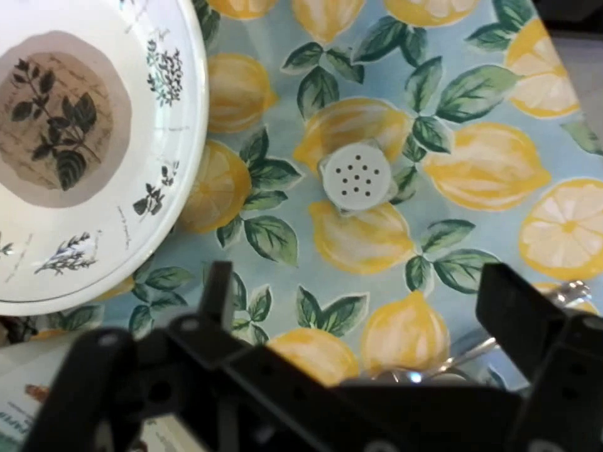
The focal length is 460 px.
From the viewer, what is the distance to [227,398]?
0.09m

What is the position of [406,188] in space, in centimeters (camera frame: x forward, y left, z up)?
(37.1, -8.2, 3.0)

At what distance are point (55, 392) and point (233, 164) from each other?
0.31 metres

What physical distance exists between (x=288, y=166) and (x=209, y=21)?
138mm

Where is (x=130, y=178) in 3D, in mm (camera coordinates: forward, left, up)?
(385, 146, 41)

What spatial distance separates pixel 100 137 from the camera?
388 millimetres

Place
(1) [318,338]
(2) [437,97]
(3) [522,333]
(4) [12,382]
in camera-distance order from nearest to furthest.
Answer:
1. (3) [522,333]
2. (4) [12,382]
3. (2) [437,97]
4. (1) [318,338]

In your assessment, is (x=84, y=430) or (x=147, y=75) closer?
(x=84, y=430)

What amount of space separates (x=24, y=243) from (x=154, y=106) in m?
0.17

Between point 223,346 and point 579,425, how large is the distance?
0.07 metres

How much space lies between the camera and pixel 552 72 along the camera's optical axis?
353mm

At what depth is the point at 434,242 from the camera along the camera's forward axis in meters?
0.37

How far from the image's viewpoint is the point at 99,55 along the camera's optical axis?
381mm

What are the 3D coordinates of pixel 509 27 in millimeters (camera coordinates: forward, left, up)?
(353, -153, 147)

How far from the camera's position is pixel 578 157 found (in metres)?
0.35

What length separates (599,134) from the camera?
1.05 meters

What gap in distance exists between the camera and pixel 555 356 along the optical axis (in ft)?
0.33

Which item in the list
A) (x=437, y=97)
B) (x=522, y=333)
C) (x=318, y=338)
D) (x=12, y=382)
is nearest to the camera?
(x=522, y=333)

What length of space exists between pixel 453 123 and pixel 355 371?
21.5 centimetres

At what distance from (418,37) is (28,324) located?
0.42 meters

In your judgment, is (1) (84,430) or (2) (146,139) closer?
(1) (84,430)

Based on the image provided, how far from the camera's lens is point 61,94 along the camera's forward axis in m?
0.39

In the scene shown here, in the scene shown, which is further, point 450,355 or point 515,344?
point 450,355
